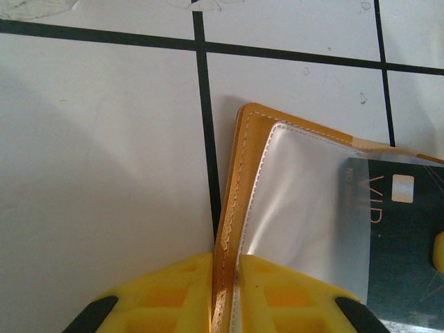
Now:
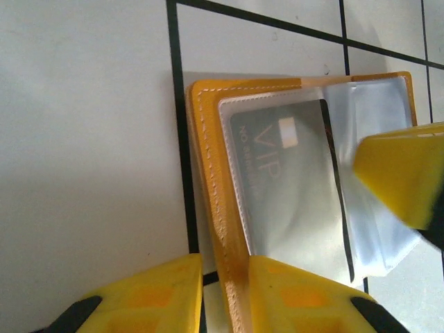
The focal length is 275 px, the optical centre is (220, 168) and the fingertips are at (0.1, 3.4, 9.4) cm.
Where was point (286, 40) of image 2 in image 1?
[318, 73]
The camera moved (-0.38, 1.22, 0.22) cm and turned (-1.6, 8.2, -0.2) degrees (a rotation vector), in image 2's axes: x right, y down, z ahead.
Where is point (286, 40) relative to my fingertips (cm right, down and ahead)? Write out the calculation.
Match in image 1: (318, 73)
Lens distortion: small
Corrected for the turn = (318, 73) rotated by (1.6, -8.2, 0.2) degrees = (277, 69)
Disparity in y = 69 − 40 = 29 px
Pixels from centre = 69 − 168 = -99 px
Depth = (focal length × move down − pixels from centre × move ahead) ÷ disparity = (275 × 1.22 − (-99) × 0.22) ÷ 29 = (335.5 − (-21.78)) ÷ 29 = 357.28 ÷ 29 = 12.3 cm
Right of the camera = (x − centre x) × depth ÷ focal length = (286 − 220) × 12.3 ÷ 275 = 3.0 cm
Down from the camera = (y − centre y) × depth ÷ focal length = (40 − 168) × 12.3 ÷ 275 = -5.7 cm
From the fingertips = (right, down, depth) − fingertips = (3.0, -5.7, 12.3) − (0.1, 3.4, 9.4) = (2.9, -9.1, 2.9) cm
Between the fingers? no
